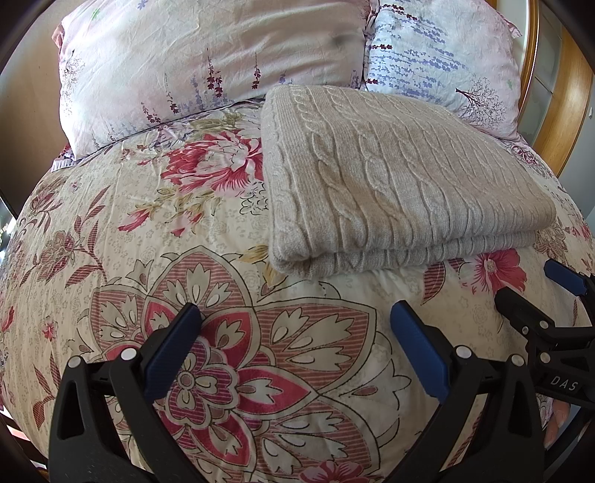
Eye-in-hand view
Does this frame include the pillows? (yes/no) Yes
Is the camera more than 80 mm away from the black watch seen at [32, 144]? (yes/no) I don't see a black watch.
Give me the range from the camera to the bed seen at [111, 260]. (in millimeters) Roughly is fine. 134 mm
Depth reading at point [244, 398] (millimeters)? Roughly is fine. 86 mm
